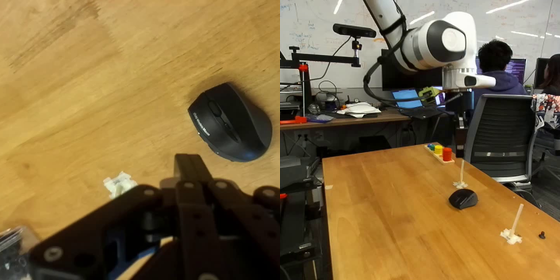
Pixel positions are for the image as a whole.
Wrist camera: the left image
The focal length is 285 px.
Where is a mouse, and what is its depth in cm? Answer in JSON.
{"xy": [235, 124], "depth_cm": 30.6}
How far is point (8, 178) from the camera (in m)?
0.430
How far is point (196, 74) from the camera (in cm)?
31.8
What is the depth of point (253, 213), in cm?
10.0
